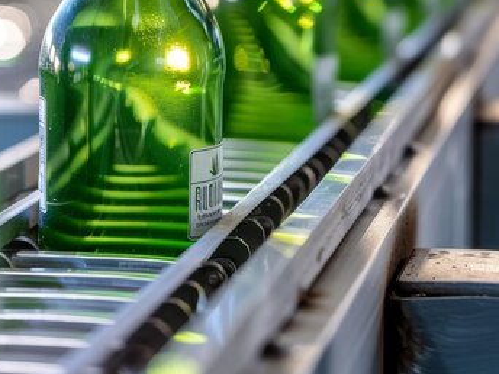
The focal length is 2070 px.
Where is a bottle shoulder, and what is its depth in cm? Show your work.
Location: (132, 12)
Edges: (54, 15), (209, 9)
Span in the image = sqrt((209 - 54)**2 + (15 - 9)**2) = 155 px
Physical span ~ 5.5 cm
Depth = focal length * physical span / span in the image = 2070 * 5.5 / 155 = 73.5 cm
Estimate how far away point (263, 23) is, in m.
0.889
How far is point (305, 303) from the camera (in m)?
0.691
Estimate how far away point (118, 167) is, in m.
0.715
